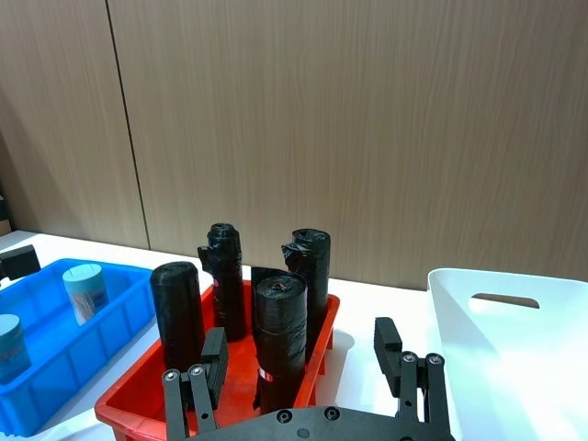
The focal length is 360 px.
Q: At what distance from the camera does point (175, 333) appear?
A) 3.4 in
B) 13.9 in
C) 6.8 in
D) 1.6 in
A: B) 13.9 in
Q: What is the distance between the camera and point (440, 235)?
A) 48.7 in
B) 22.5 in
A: B) 22.5 in
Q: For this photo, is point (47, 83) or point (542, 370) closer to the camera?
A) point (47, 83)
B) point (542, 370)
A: B) point (542, 370)
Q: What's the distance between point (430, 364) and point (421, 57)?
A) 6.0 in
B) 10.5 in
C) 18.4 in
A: C) 18.4 in
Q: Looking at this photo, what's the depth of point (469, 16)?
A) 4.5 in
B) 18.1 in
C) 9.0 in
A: B) 18.1 in
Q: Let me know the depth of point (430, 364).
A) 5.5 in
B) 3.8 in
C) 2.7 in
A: A) 5.5 in
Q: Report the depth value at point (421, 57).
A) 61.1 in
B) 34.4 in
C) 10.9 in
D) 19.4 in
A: D) 19.4 in
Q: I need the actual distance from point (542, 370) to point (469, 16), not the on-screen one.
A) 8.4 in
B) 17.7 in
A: B) 17.7 in
